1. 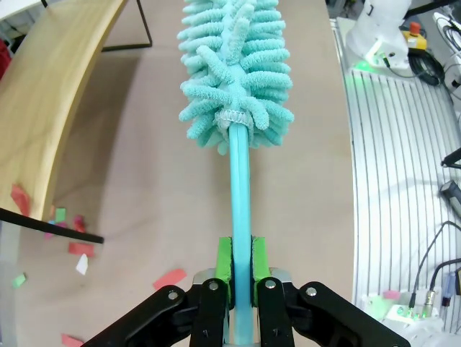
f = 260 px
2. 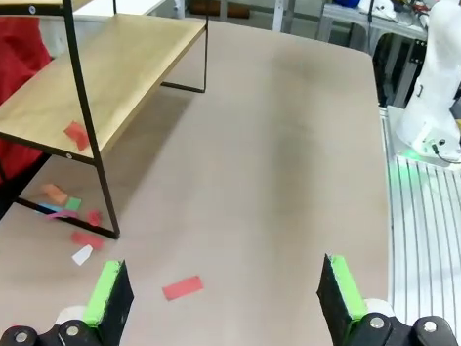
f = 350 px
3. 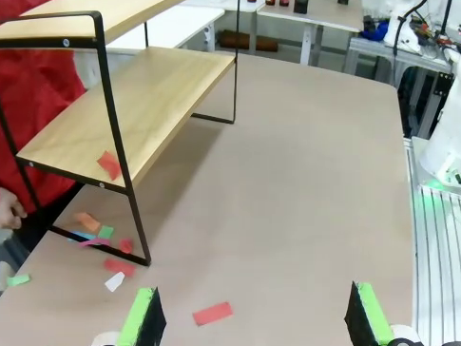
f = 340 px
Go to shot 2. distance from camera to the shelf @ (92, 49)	55.0 centimetres
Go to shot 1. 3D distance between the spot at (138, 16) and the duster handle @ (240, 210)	61.9 centimetres
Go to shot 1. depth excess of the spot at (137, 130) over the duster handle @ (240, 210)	30.6 centimetres
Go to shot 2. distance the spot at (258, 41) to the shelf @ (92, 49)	54.4 centimetres
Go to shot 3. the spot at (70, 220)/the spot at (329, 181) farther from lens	the spot at (329, 181)
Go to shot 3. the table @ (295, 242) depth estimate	52.9 centimetres
